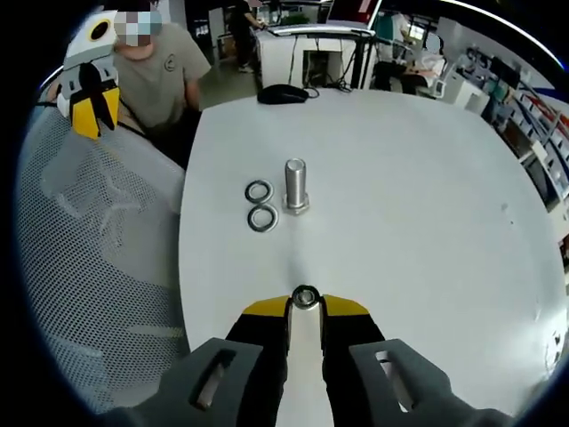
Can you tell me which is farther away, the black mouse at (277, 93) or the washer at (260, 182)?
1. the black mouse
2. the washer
1

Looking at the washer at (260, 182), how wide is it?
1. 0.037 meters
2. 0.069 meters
1

